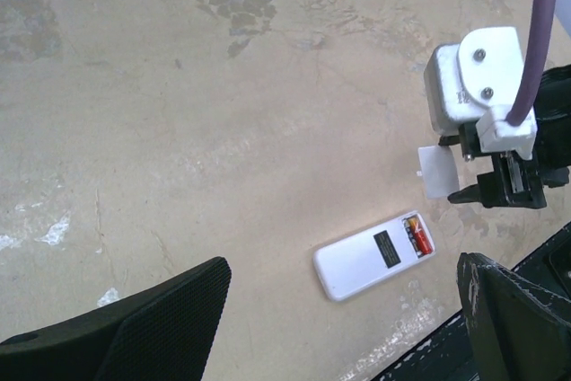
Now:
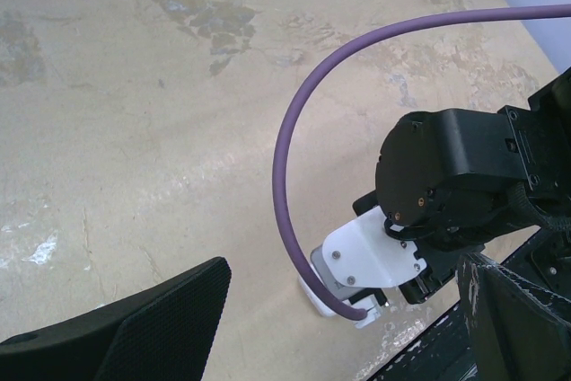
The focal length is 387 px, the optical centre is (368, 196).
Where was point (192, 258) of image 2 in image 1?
[204, 245]
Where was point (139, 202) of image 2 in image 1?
[152, 186]
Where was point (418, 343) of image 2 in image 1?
[428, 342]
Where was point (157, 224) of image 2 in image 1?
[170, 209]
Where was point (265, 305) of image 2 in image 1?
[275, 297]
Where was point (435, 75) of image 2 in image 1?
hidden
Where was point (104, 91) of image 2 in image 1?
[120, 69]
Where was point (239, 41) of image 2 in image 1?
[259, 22]
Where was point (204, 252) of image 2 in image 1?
[216, 240]
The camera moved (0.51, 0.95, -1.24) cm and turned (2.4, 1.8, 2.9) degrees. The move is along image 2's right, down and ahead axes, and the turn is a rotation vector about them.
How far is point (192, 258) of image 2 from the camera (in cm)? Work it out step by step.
Match in image 1: (204, 245)
Lens distortion: small
With the camera's turn undone = (204, 245) rotated by (-2.4, -1.8, -2.9) degrees = (191, 271)
Parallax in y = 271 - 258 = 13 px
Pixels from centre = 271 - 196 = 75 px
Depth = (focal length * move down - pixels from centre * move ahead) / parallax = (387 * 0.95 - 75 * (-1.24)) / 13 = (367.65 - (-93)) / 13 = 460.65 / 13 = 35.4 cm
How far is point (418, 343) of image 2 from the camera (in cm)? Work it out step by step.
Match in image 1: (428, 342)
Lens distortion: small
With the camera's turn undone = (428, 342) rotated by (-2.4, -1.8, -2.9) degrees = (424, 357)
Parallax in y = 357 - 343 = 14 px
Pixels from centre = 357 - 196 = 161 px
Depth = (focal length * move down - pixels from centre * move ahead) / parallax = (387 * 0.95 - 161 * (-1.24)) / 14 = (367.65 - (-199.64)) / 14 = 567.29 / 14 = 40.5 cm
